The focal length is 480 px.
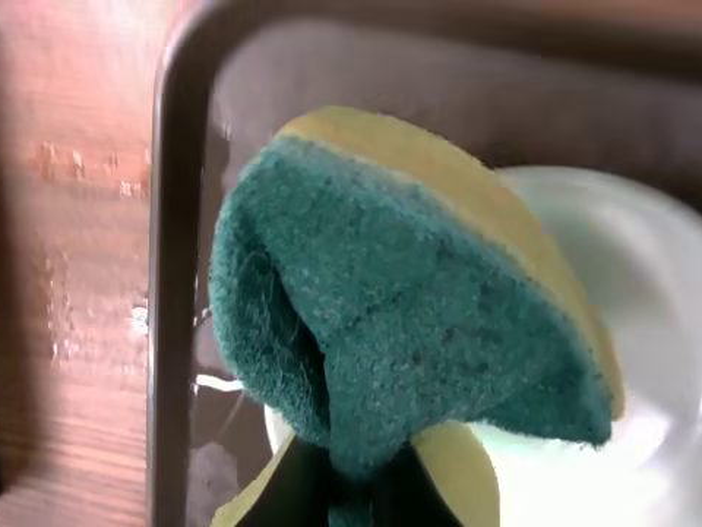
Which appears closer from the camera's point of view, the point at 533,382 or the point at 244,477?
the point at 533,382

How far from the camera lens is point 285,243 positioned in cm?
6.8

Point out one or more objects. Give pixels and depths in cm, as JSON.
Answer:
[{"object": "sponge", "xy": [397, 322], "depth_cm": 7.0}]

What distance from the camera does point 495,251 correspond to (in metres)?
0.066

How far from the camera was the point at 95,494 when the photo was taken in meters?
0.242

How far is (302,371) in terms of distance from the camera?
0.075m

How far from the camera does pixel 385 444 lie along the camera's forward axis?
72mm

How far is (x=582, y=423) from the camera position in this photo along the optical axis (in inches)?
2.91

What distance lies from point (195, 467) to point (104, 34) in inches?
7.51

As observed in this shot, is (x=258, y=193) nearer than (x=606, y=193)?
Yes

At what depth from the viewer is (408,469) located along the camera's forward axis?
0.068 m

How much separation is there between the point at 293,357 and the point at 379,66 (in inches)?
4.85

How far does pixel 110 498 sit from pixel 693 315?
0.279 m

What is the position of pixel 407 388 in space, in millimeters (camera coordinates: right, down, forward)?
(8, 19, 71)

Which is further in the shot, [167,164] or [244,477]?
[244,477]

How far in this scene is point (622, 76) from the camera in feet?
0.510

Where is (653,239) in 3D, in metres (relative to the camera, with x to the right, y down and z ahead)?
(0.108, -0.009, 0.168)

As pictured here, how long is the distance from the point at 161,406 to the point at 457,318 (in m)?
0.192
